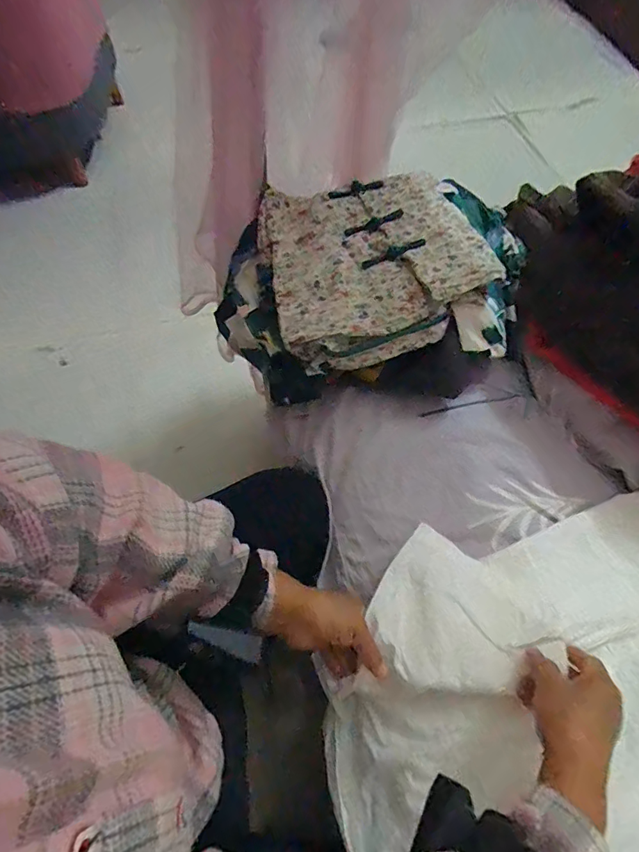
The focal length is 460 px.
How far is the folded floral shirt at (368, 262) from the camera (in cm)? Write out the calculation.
Opposite edges: (272, 274), (506, 274)
Physical size ≈ 31.4 cm
Size in the image = 506 − 272 = 234 px
Distance from the camera = focal length × physical size ÷ size in the image = 460 × 31.4 ÷ 234 = 61.7 cm
